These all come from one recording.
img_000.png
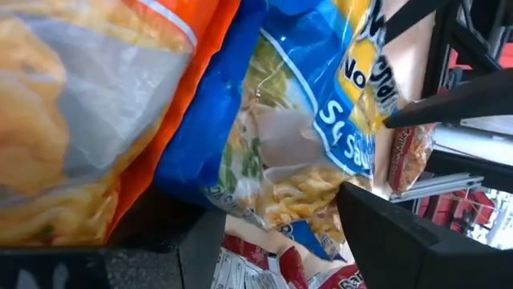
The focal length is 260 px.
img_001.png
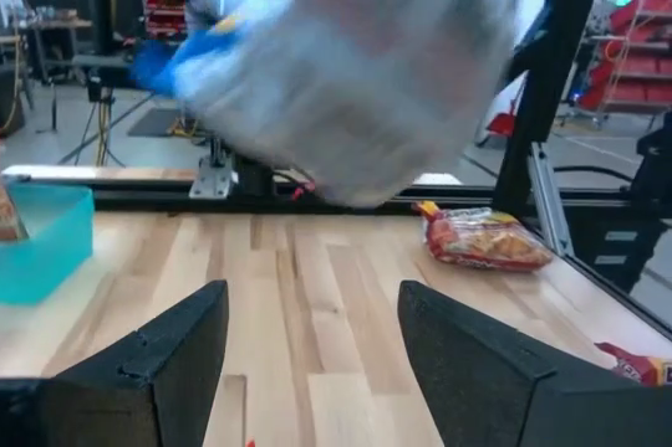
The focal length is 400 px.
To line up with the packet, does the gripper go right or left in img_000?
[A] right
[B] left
[A]
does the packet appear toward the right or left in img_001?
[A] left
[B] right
[B]
